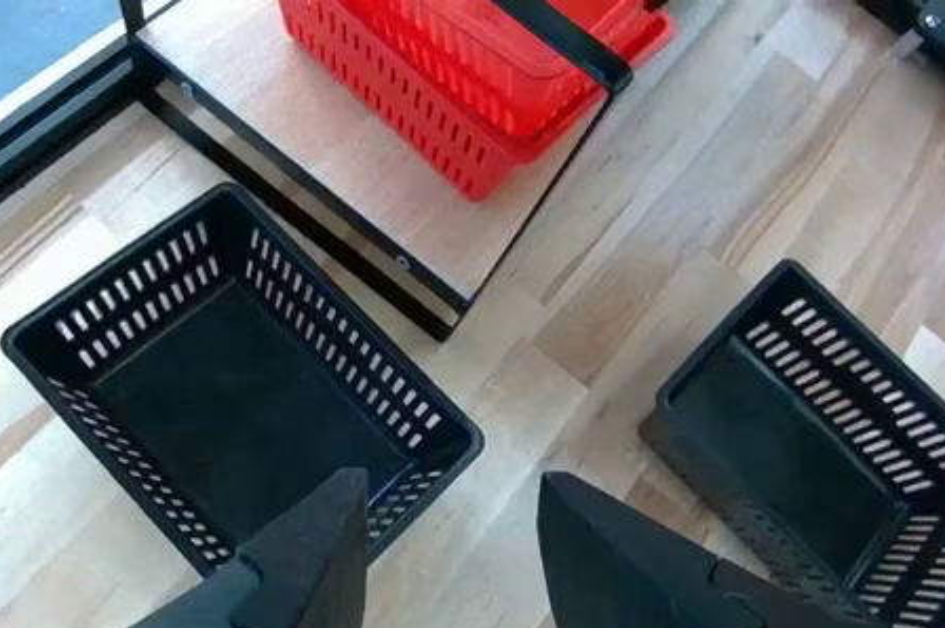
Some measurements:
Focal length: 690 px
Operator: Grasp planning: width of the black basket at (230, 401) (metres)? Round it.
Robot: 0.16 metres.
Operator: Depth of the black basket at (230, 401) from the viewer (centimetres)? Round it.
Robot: 32 centimetres.
